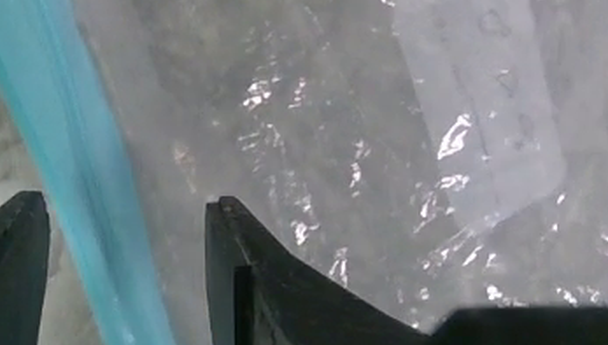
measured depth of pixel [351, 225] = 213 mm
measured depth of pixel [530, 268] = 243 mm
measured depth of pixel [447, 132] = 220 mm
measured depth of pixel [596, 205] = 249 mm
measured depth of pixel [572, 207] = 245 mm
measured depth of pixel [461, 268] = 232 mm
